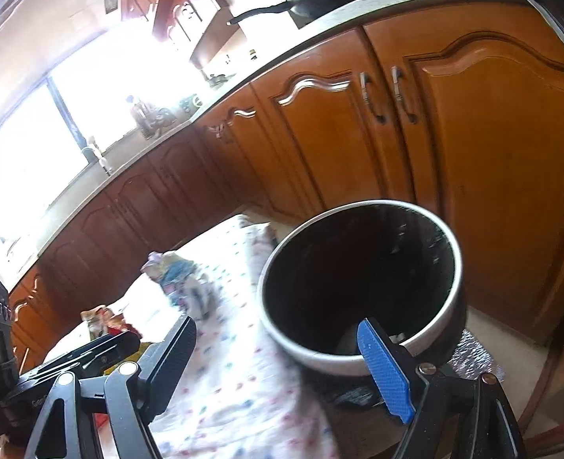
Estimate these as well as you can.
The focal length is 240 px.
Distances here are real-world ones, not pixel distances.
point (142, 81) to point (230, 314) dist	2.3 metres.
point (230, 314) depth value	0.3 metres.
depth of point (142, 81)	1.6 metres.
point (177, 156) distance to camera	1.4 metres.
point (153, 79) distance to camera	1.7 metres.
